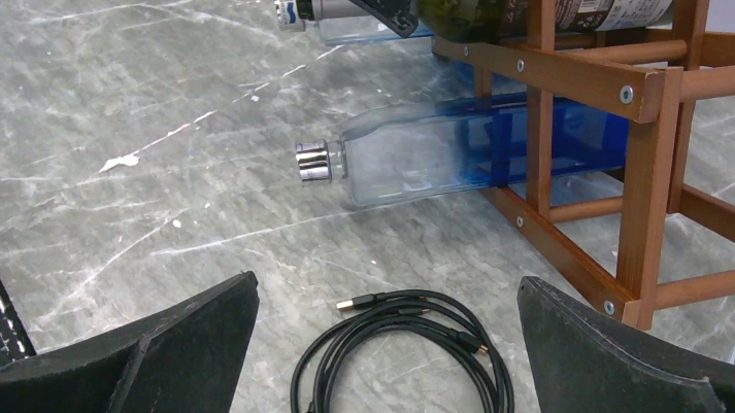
### The wine bottle at (411, 151) is how far from the camera?
[1] 19.0 centimeters [2] 32.2 centimeters
[2]

### What distance along the pointing axis separates the jaws from the barcode label at (587, 5)?
[1] 22.4 centimeters [2] 46.7 centimeters
[1]

### What's the lateral misalignment of the wine bottle at (411, 151) relative to the jaws?
right by 1.1 centimeters

### How far to the left or right of where the gripper is pointing is the barcode label at (587, 5)?
[1] left by 12.8 centimeters [2] right by 12.8 centimeters
[2]

